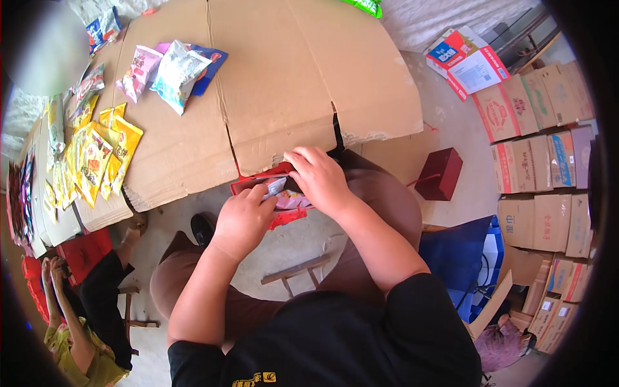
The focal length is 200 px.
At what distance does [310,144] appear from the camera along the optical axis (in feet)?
1.397

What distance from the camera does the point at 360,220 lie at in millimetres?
343

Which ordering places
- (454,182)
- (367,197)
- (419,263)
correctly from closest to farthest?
(419,263) → (367,197) → (454,182)

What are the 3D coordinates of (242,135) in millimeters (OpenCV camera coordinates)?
(-112, -96, 366)

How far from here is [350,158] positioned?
647mm

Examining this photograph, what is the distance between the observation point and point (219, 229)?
0.318m

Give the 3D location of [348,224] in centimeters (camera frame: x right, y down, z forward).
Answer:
(8.6, 7.0, 35.1)

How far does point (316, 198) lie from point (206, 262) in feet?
0.737

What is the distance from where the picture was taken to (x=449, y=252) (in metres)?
0.427

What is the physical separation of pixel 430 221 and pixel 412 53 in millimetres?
1162

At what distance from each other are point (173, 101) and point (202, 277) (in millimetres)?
331

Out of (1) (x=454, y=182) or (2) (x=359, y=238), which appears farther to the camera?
(1) (x=454, y=182)

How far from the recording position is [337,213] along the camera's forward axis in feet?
1.158

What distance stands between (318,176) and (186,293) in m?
0.318

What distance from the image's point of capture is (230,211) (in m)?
0.323

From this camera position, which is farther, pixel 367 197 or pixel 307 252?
pixel 307 252

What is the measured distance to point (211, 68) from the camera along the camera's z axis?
329 mm

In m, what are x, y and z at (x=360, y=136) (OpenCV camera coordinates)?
(0.139, -0.114, 0.439)

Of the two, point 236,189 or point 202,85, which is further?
point 236,189

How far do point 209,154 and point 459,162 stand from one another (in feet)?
3.613

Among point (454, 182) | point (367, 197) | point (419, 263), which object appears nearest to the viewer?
point (419, 263)

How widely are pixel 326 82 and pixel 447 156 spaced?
816 mm

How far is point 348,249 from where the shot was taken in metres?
0.484
